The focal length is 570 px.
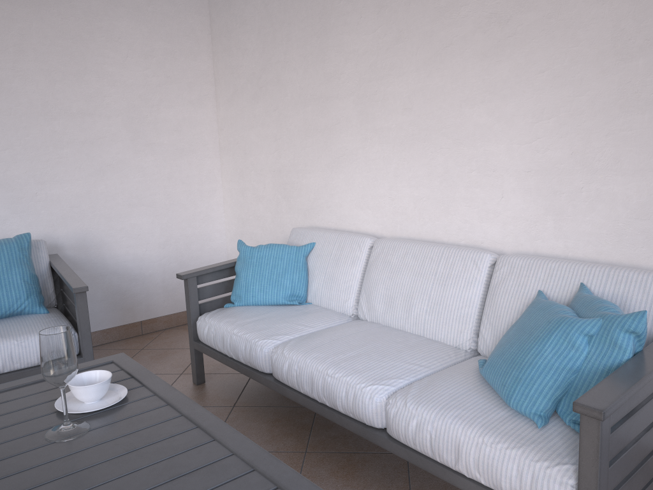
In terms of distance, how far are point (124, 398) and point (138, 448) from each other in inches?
13.0

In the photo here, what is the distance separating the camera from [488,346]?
6.85 ft

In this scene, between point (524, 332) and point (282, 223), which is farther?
point (282, 223)

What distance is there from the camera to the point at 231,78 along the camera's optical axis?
12.5 feet

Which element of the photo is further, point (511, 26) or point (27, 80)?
point (27, 80)

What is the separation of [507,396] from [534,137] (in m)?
1.04

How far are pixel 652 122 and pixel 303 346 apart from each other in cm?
148

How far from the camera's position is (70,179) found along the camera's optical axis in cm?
345

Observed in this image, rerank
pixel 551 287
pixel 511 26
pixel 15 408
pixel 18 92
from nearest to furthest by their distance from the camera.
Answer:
pixel 15 408
pixel 551 287
pixel 511 26
pixel 18 92

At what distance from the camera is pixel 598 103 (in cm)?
197

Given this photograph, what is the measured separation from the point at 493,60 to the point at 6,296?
2537 mm

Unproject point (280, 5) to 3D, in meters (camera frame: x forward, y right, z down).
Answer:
(3.28, -0.26, -1.39)

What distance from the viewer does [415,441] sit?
1.73m

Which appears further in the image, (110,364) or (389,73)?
(389,73)

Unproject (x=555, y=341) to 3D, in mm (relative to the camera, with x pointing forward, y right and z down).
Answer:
(1603, 650, 272)

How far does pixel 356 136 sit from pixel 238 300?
1.04m

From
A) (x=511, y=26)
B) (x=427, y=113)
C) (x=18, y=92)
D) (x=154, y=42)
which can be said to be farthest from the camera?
(x=154, y=42)

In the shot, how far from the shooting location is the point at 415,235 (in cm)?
272

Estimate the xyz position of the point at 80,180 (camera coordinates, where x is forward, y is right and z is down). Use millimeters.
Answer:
(3486, -1515, -399)

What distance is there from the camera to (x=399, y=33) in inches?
103

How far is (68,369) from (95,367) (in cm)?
55

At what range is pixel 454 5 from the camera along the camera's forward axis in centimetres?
237

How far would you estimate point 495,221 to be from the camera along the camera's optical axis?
7.74 ft
